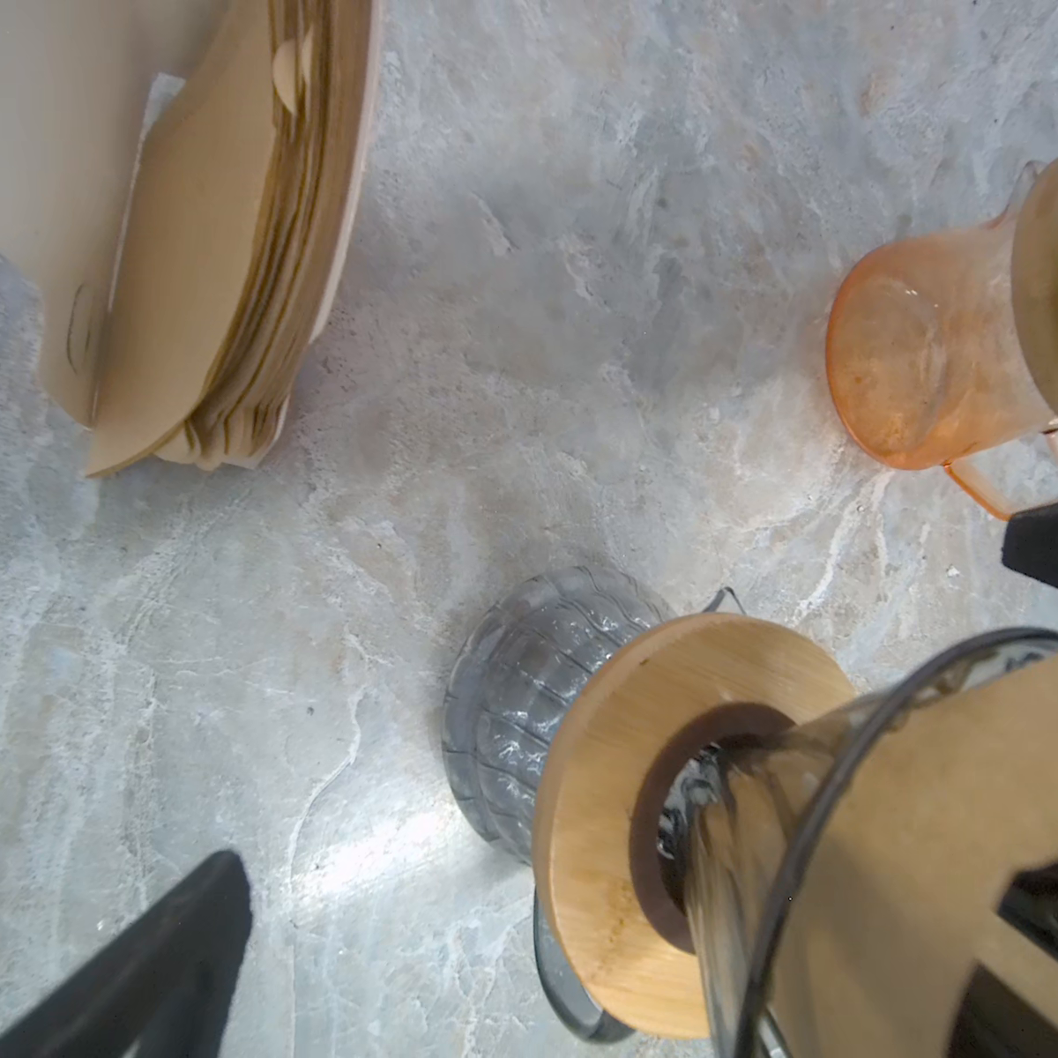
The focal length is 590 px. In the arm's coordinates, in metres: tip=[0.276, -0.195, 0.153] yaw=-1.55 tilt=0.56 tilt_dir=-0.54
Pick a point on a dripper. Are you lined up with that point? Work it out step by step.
Dripper: pixel (612, 724)
Going straight down, the gripper lands at: (413, 682)
Error right in the picture ≈ 0.031 m
Error up in the picture ≈ 0.010 m (measured parallel to the ground, though from here the point appears below the landing spot)
Picture right, in the arm's axes = (cos(yaw), sin(yaw)) = (cos(-1.55), sin(-1.55)) = (0.021, -1.000)
Picture up, in the arm's axes = (-sin(yaw), cos(yaw)) = (1.000, 0.021)
Move = error right × picture right + error up × picture up = 0.031 × (0.021, -1.000) + 0.010 × (1.000, 0.021) = (0.011, -0.031) m
Goal = tip + move = (0.276, -0.195) + (0.011, -0.031) = (0.287, -0.226) m
Distance to move = √(0.011² + (-0.031)²) = 0.033 m
Lined up (within 0.02 m)? 0.033 ≥ 0.02, so no
